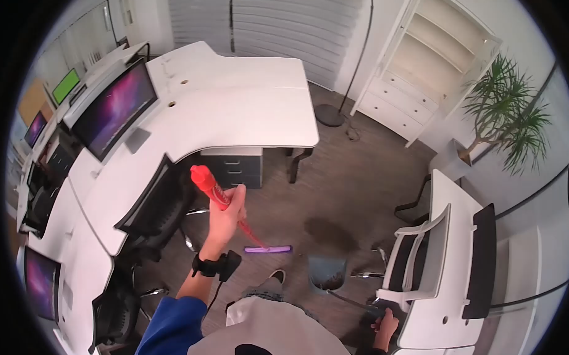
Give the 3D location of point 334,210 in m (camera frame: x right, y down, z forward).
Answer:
(0.435, 0.289, 1.595)

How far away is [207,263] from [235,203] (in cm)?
13.3

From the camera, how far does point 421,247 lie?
2.518 feet

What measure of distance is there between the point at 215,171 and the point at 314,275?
3.624 ft

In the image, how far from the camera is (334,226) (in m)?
1.504

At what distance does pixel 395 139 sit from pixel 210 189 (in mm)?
2279

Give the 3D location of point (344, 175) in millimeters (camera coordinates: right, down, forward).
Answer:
(586, -25, 1792)

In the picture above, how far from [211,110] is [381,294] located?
1480 millimetres

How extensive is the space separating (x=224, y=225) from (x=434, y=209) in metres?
1.085

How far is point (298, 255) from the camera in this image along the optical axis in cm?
135.6

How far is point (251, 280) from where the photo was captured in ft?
4.186

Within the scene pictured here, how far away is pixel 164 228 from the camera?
2.810 feet

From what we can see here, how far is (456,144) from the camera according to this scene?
133.1 centimetres

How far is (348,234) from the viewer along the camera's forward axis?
4.893ft

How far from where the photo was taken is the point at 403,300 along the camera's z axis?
0.685 meters

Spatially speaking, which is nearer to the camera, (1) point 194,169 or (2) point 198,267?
(1) point 194,169

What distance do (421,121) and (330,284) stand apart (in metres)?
1.889

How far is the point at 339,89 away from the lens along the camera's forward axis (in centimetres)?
228.7

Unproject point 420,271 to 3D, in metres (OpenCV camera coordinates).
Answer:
(0.698, 0.482, 0.702)
